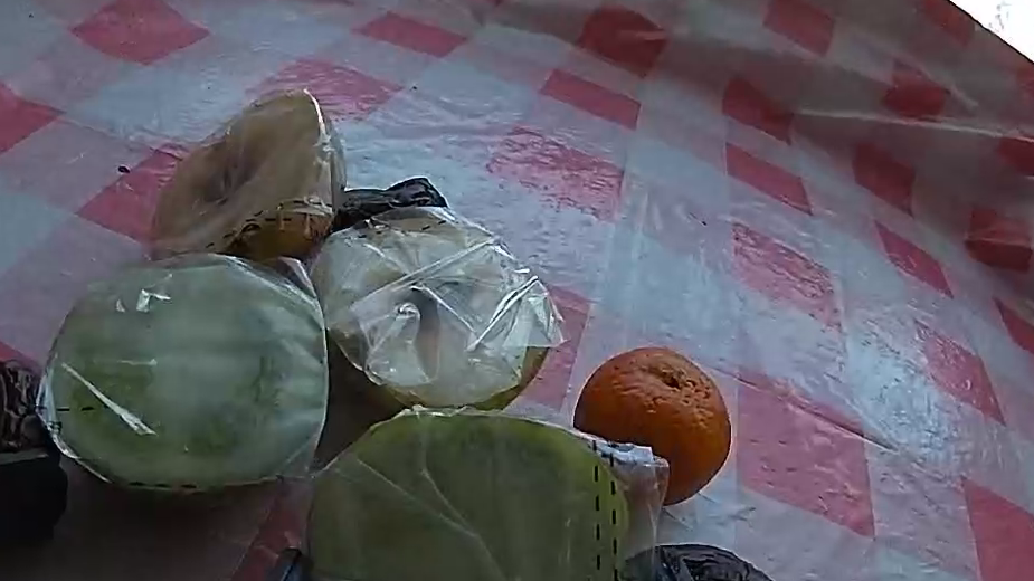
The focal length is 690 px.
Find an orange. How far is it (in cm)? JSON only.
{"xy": [646, 396], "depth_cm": 16.1}
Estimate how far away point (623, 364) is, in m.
0.169
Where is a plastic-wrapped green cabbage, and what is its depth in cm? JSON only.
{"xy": [187, 375], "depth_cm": 12.6}
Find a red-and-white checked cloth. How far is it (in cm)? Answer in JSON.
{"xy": [1032, 411], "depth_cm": 29.2}
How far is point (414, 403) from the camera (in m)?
0.147
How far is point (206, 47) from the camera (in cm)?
29.4
